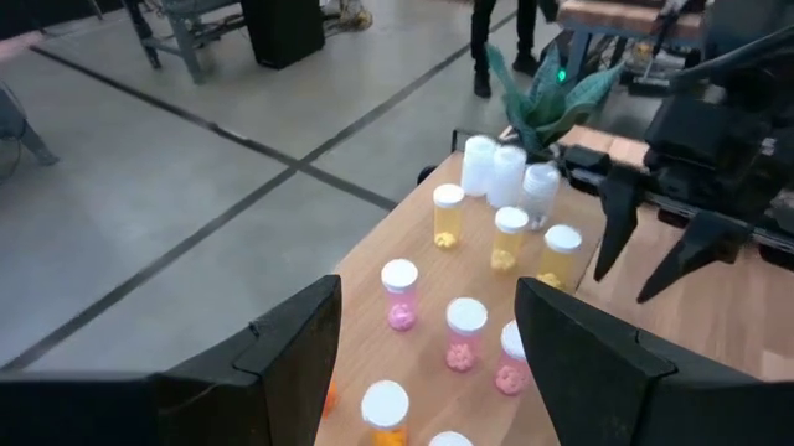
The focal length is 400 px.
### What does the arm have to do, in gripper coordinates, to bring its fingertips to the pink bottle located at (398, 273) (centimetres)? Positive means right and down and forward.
[-1.1, 7.7, 16.8]

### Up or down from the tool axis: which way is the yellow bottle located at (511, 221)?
down

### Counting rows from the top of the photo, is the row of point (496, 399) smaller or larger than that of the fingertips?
Larger.

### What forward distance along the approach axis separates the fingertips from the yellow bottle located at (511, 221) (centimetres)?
22.6

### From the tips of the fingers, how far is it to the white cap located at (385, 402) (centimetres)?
14.3

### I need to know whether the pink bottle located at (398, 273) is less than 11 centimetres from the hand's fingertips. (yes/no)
No.

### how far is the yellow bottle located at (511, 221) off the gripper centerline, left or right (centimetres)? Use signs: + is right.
8.4

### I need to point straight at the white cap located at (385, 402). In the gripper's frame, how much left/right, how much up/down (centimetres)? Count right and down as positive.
[-1.9, 11.6]

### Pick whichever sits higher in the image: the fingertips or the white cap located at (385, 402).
The fingertips.

